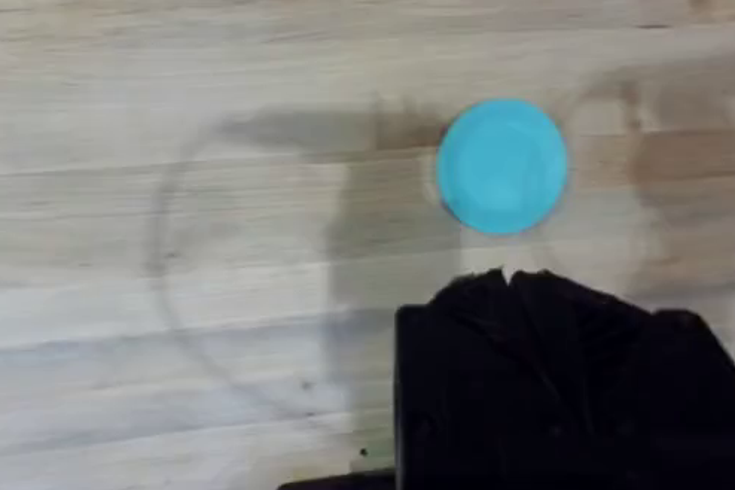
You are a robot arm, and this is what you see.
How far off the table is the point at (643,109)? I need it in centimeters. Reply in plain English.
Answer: Relative to the table, the height of the point at (643,109) is 0.0 centimeters.
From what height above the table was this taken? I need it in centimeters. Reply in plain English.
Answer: The camera is 46.6 centimeters above the table.
